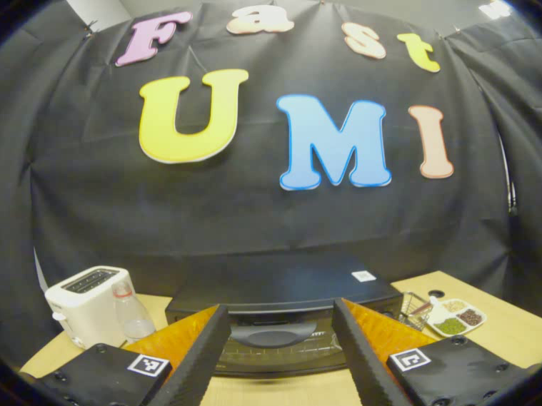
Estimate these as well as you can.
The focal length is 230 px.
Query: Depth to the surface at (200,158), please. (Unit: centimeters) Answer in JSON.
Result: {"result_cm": 63}
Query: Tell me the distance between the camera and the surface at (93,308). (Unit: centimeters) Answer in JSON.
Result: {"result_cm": 31}
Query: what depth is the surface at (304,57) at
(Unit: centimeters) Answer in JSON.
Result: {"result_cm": 69}
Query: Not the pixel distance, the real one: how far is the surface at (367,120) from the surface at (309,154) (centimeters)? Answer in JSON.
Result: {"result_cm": 27}
